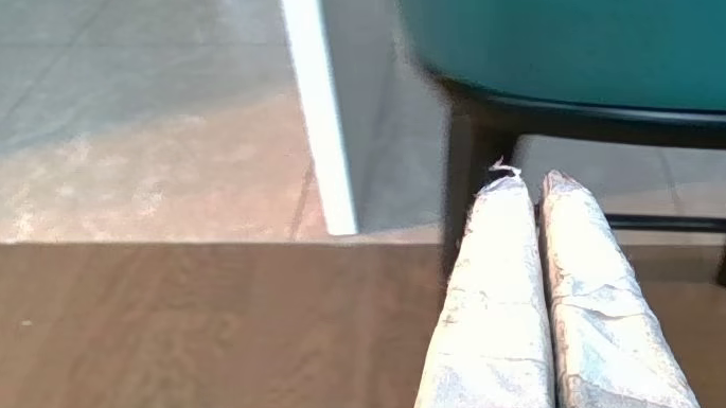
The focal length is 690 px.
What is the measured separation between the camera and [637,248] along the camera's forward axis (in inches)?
38.87

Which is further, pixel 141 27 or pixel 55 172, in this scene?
pixel 141 27

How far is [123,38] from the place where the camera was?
1.61 m

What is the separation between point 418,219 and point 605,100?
0.75 m

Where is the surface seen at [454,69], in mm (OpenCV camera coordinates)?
(50, -72, 369)

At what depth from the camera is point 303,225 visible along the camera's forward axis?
1.11 meters

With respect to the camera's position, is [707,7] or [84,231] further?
[84,231]

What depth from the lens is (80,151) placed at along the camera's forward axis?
130.5cm

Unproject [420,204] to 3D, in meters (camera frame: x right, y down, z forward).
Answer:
(0.096, 0.001, 1.106)

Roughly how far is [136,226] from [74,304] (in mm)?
162

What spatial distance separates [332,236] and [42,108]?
2.261 ft

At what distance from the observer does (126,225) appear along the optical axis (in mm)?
1147

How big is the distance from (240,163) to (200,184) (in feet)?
0.25

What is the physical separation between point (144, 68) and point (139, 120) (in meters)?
0.19

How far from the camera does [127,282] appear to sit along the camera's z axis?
105.4cm

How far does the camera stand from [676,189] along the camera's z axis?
3.504 ft

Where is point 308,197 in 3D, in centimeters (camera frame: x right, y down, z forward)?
(-8.3, -0.9, 116.0)

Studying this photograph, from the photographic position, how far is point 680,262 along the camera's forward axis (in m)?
0.96

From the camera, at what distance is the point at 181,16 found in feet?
5.47

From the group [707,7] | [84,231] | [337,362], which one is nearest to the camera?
[707,7]

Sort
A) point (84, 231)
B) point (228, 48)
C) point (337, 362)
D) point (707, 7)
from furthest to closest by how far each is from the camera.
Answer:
point (228, 48), point (84, 231), point (337, 362), point (707, 7)

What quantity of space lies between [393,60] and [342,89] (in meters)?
0.46

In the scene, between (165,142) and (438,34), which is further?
(165,142)
